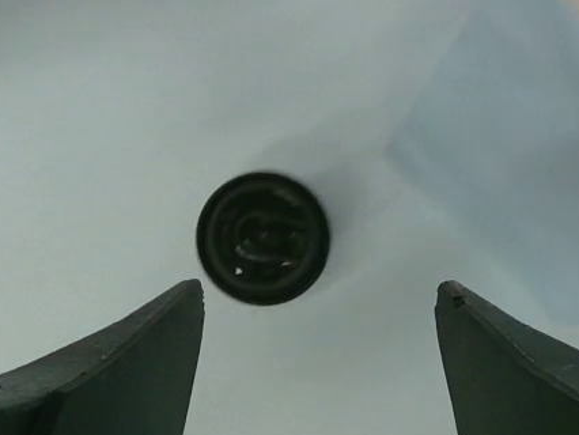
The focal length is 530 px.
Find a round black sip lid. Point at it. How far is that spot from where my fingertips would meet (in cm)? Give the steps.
Where the fingertips would meet: at (318, 290), depth ≈ 14.9 cm
Round black sip lid: at (264, 237), depth ≈ 35.4 cm
Ahead = object depth - fingertip depth = 35.4 - 14.9 = 20.5 cm
Right of the fingertips ≈ -3.8 cm
Down from the fingertips ≈ -1.3 cm
Total distance = √(ahead² + right² + down²) = √(20.5² + (-3.8)² + (-1.3)²) = 20.9 cm
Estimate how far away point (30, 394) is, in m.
0.071
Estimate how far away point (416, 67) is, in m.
0.490
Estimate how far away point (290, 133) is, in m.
0.472
